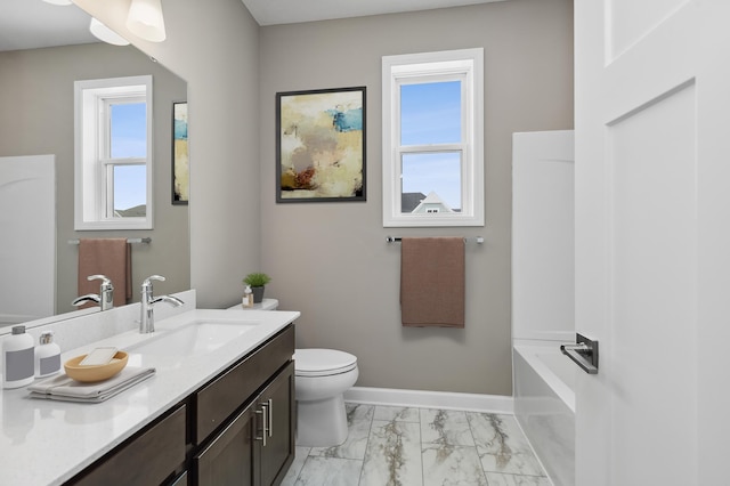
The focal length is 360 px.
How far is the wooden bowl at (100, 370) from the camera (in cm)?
85.4
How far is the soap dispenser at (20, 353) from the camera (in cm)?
89.1
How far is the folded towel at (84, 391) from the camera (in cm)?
82.7
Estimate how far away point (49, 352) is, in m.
0.958
